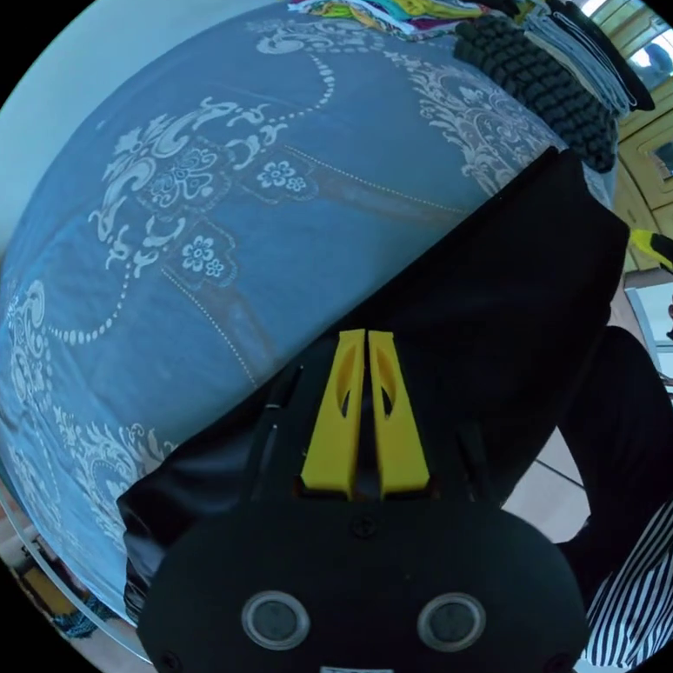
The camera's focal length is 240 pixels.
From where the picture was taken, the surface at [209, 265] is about 29.3 centimeters away.
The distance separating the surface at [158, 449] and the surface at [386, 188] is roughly 49.4 centimeters.
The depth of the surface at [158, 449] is 28.4 centimeters.
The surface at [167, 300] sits 29.1 centimeters from the camera.
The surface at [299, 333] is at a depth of 29.3 centimeters.
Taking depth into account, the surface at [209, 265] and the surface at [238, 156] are 17.8 centimeters apart.
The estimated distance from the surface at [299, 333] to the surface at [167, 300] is 19.4 centimeters.
